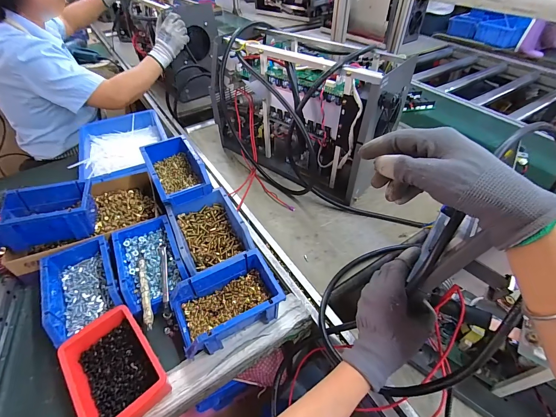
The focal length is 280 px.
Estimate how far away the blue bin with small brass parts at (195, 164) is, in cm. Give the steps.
Edge pixels: (165, 140), (188, 201)
Physical size parallel to the image plane ≈ 13.9 cm
Size in the image = √((188 − 165)² + (201 − 140)²) = 65 px
Depth = focal length × physical size / size in the image = 280 × 13.9 / 65 = 59.9 cm
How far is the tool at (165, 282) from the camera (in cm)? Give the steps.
Edge pixels: (163, 244), (167, 320)
Physical size parallel to the image plane ≈ 13.1 cm
Size in the image = √((167 − 163)² + (320 − 244)²) = 76 px
Depth = focal length × physical size / size in the image = 280 × 13.1 / 76 = 48.3 cm
